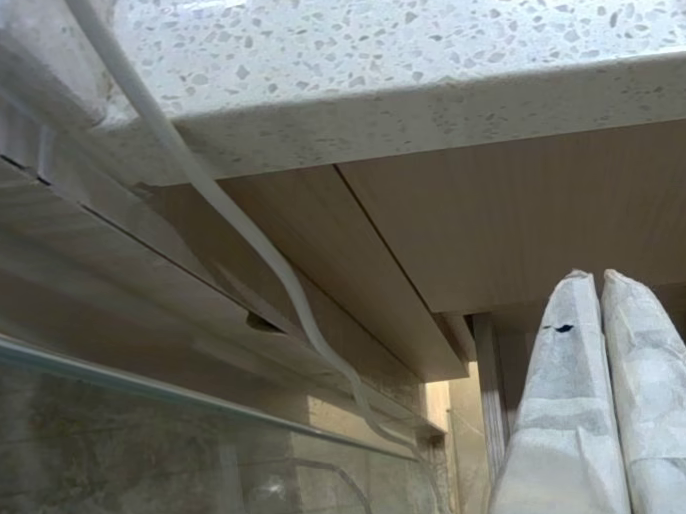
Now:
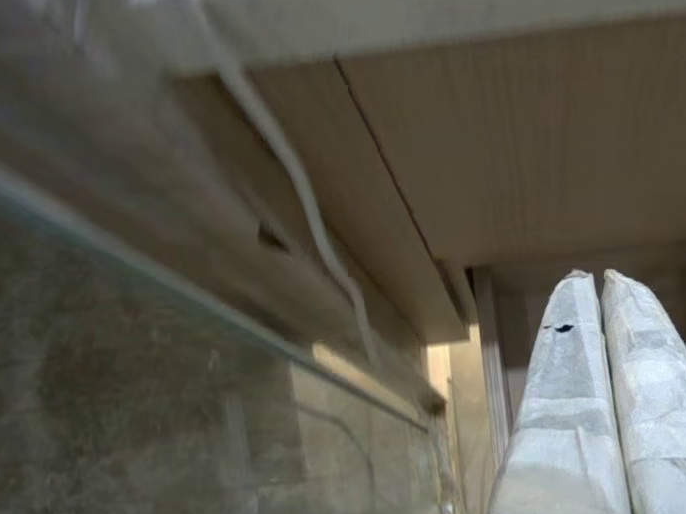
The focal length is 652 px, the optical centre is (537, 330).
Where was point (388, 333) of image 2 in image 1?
[385, 383]
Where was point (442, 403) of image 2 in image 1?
[441, 435]
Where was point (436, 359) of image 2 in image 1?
[435, 393]
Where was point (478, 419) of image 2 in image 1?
[478, 451]
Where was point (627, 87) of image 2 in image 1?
[633, 167]
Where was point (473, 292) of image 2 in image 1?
[472, 335]
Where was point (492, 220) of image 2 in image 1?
[492, 279]
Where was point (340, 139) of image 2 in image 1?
[332, 220]
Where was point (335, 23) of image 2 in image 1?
[323, 138]
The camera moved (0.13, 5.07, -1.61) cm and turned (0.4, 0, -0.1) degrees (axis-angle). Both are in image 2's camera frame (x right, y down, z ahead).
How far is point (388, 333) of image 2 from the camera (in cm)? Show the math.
Match in image 1: (385, 383)
Lens distortion: small
With the camera's turn undone = (385, 383) rotated by (-0.4, 0, 0.1) degrees = (385, 387)
Disparity in y = 387 - 333 = 54 px
Pixels from centre = 387 - 330 = 57 px
Depth = (focal length × move down - pixels from centre × move ahead) / disparity = (652 × 5.07 - 57 × (-1.61)) / 54 = (3305.64 - (-91.77)) / 54 = 3397.41 / 54 = 62.9 cm
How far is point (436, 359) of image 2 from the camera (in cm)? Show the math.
Match in image 1: (435, 393)
Lens distortion: small
With the camera's turn undone = (435, 393) rotated by (-0.4, 0, 0.1) degrees = (435, 397)
Disparity in y = 397 - 359 = 38 px
Pixels from centre = 397 - 330 = 67 px
Depth = (focal length × move down - pixels from centre × move ahead) / disparity = (652 × 5.07 - 67 × (-1.61)) / 38 = (3305.64 - (-107.87)) / 38 = 3413.51 / 38 = 89.8 cm
